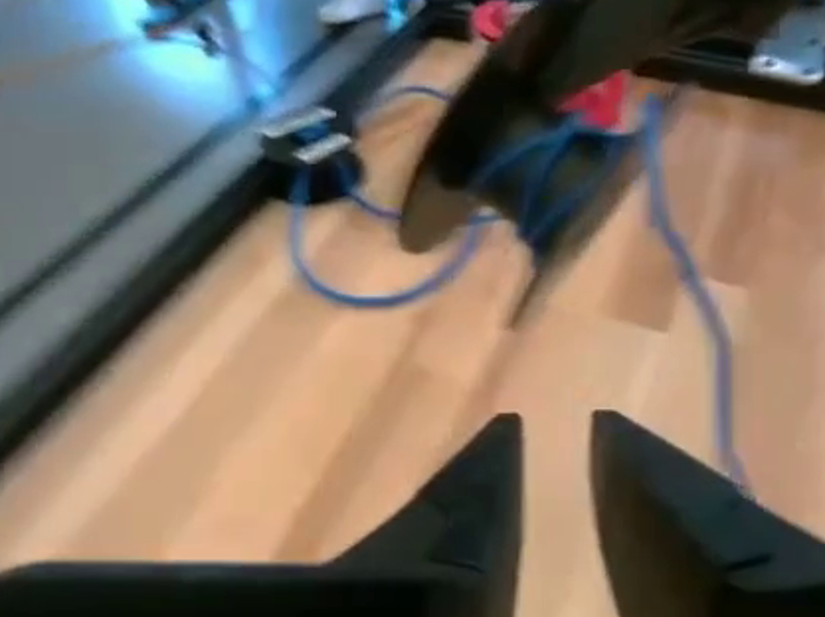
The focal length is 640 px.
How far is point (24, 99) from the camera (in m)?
2.26
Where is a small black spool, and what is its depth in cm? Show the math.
Pixel: (305, 139)
Endpoints: (266, 161), (353, 151)
Apparent span = √((353 - 266)² + (161 - 151)²) = 88 px
Real span ≈ 5.7 cm
Distance = focal length · real span / apparent span = 640 · 5.7 / 88 = 41.5 cm
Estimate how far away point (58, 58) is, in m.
2.46
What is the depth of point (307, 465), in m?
0.31
